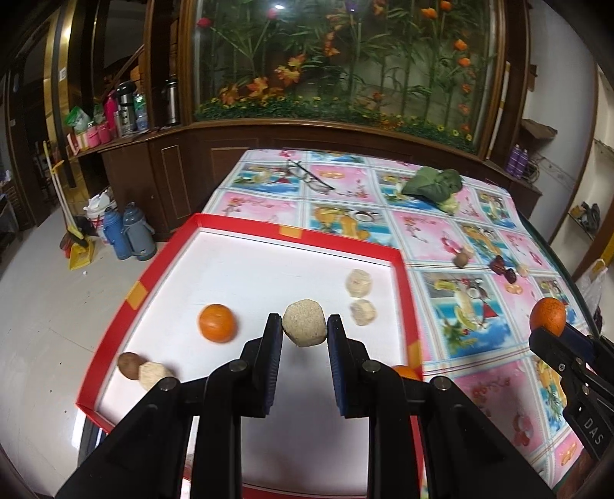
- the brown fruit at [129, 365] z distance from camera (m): 0.128
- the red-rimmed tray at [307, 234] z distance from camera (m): 0.265
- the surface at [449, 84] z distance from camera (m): 0.862
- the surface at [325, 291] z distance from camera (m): 0.232
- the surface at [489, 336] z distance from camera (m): 0.202
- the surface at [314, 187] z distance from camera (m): 0.414
